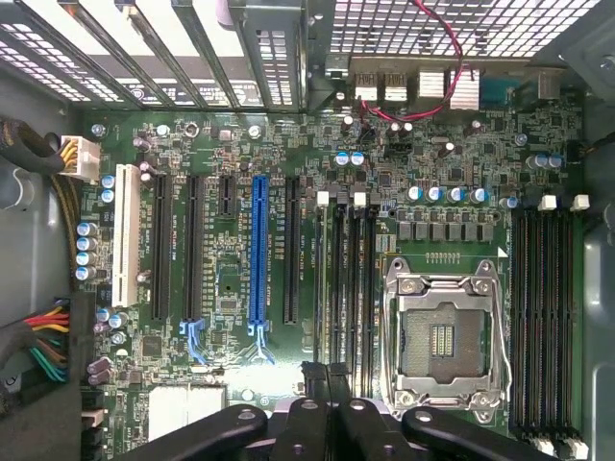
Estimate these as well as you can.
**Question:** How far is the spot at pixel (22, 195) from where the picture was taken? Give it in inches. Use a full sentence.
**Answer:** The camera sees the spot at pixel (22, 195) at a depth of 7.6 inches.

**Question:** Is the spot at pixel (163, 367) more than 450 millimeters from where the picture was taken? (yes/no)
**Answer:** no

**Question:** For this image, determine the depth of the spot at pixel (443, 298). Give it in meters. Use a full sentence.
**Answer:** In camera coordinates, the spot at pixel (443, 298) has a depth of 0.231 meters.

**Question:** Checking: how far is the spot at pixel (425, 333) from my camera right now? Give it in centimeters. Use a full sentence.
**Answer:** The spot at pixel (425, 333) lies at roughly 23.6 centimeters from the camera.

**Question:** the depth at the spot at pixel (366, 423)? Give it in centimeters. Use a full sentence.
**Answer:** The estimated depth of the spot at pixel (366, 423) from the camera is 9.1 centimeters.

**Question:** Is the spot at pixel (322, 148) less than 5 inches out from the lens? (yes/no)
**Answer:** no

